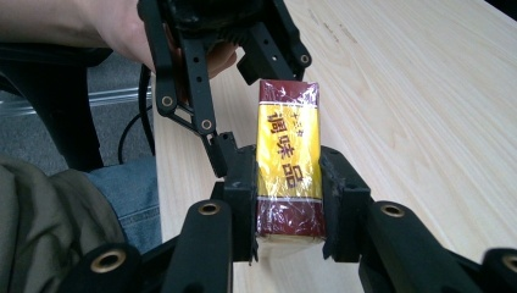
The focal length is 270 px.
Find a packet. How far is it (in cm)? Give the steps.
Location: (289, 198)
Edges: (257, 162), (317, 162)
Span in pixels = 317 - 257 = 60 px
True span ≈ 2.1 cm
Depth = focal length * true span / span in pixels = 270 * 2.1 / 60 = 9.4 cm
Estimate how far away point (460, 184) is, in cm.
25.4
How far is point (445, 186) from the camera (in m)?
0.25
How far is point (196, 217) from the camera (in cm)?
6.6
